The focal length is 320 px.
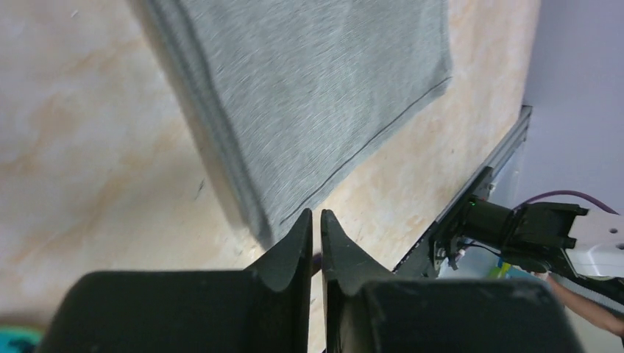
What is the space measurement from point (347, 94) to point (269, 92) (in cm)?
6.6

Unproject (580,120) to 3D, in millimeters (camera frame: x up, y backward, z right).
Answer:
(104, -589, 493)

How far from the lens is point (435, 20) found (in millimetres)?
277

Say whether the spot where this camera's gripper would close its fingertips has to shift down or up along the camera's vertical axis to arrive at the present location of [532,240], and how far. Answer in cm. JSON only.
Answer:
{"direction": "down", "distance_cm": 6.0}

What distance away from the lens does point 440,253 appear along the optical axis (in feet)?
1.469

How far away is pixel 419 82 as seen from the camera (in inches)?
11.33

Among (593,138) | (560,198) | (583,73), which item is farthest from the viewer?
(560,198)

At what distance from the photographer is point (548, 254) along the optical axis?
1.261 ft

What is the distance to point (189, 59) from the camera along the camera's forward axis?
14.2 cm

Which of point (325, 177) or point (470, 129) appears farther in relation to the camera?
point (470, 129)

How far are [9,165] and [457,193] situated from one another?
0.475 metres

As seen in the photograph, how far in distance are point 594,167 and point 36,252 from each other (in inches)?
32.29

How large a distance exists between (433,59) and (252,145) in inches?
8.12

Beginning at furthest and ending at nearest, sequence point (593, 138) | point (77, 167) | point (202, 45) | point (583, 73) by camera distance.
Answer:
point (593, 138), point (583, 73), point (202, 45), point (77, 167)

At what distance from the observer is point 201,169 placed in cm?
16.2

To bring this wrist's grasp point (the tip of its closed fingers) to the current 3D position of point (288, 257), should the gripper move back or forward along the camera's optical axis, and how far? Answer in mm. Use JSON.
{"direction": "back", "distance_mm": 61}

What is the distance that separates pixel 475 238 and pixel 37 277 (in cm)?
48.3

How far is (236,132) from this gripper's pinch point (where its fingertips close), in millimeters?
65

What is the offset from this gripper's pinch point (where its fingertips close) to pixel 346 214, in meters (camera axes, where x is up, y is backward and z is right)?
(-0.013, -0.122, 0.025)

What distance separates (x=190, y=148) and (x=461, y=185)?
0.419 meters

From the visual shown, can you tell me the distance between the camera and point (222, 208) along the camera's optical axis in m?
0.179

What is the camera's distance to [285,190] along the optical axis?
21.0 centimetres

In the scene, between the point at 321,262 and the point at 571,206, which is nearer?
the point at 321,262

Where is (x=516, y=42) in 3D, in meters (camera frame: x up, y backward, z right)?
(0.196, -0.458, 0.290)

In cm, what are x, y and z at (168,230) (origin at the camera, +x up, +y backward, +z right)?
(-2.7, -15.9, -7.5)

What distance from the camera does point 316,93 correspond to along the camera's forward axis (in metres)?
0.202

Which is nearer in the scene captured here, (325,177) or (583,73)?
(325,177)
